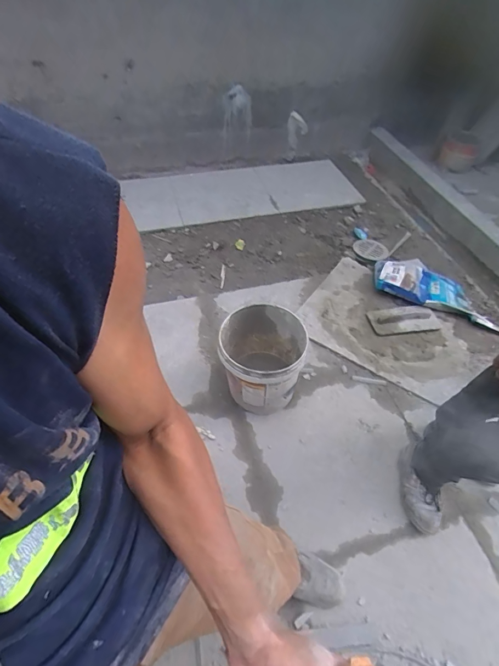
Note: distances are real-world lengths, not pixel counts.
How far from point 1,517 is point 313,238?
2024 mm

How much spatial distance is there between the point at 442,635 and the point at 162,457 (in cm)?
111.2

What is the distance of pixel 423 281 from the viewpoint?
1.687 meters

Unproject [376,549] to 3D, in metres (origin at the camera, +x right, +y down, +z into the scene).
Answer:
(0.377, 0.640, 1.114)

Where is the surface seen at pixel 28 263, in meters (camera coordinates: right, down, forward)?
(-0.107, -0.034, 0.183)

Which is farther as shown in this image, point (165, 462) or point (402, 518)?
point (402, 518)

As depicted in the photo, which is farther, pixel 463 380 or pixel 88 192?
pixel 463 380

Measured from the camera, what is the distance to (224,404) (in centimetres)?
141.9

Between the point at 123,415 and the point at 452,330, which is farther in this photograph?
the point at 452,330

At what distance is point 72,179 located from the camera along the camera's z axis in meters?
0.191

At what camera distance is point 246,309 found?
52.33 inches

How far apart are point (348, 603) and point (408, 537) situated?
25.9cm

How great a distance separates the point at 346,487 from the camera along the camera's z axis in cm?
124.4

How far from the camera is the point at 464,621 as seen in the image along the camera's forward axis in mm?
1021

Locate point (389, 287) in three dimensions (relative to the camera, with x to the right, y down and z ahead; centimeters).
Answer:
(62.8, -20.3, 168.9)

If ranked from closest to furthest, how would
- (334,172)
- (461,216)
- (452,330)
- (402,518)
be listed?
(402,518), (452,330), (461,216), (334,172)

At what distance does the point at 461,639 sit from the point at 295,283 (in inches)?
53.64

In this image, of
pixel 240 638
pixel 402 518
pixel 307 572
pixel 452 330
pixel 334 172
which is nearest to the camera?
pixel 240 638

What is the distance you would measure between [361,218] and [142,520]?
206.3 cm

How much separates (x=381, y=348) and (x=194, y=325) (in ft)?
2.656

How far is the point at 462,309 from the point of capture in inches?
63.59

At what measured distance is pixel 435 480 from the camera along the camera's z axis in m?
1.075

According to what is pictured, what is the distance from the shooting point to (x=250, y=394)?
1.275 m
